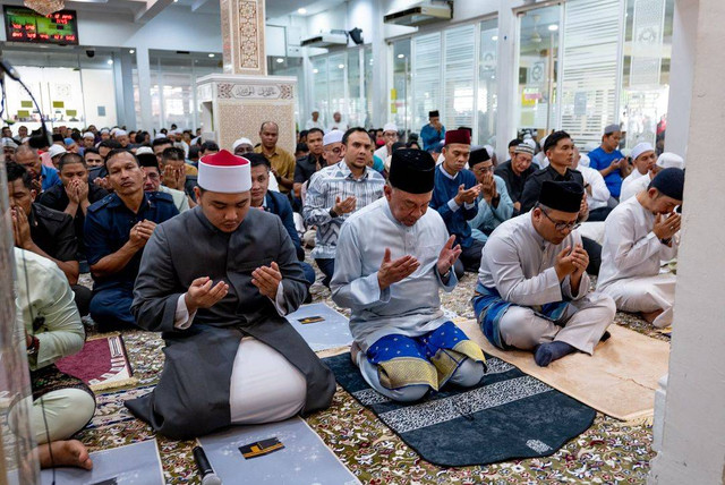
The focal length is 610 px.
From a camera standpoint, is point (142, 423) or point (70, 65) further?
point (70, 65)

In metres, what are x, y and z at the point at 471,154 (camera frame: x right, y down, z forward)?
(0.90, -0.72, 5.05)

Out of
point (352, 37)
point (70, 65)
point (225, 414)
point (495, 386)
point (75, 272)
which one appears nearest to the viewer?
point (225, 414)

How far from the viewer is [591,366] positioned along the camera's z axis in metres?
2.85

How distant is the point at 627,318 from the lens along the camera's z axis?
11.7 ft

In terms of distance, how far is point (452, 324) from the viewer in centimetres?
276

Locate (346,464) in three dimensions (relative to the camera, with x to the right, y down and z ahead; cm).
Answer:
(-6, 75, 207)

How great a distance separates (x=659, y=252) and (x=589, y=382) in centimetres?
126

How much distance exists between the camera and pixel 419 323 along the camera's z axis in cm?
272

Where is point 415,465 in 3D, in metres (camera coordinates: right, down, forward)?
(0.18, 0.75, 2.05)

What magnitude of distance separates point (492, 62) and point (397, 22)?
193cm

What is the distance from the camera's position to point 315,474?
200 centimetres

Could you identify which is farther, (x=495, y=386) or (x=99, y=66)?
(x=99, y=66)

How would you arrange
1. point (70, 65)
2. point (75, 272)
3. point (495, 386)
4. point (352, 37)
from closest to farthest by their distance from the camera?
1. point (495, 386)
2. point (75, 272)
3. point (352, 37)
4. point (70, 65)

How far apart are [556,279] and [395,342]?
0.83m

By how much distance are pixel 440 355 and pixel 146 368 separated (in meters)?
1.40

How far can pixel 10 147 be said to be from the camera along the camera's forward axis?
113 inches

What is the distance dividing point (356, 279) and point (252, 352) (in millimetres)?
555

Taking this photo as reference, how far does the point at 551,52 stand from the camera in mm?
8453

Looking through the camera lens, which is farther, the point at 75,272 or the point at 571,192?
the point at 75,272

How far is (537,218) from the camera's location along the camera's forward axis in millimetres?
2920

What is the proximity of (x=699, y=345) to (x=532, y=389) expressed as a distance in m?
1.12

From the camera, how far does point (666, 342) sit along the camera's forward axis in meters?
3.15
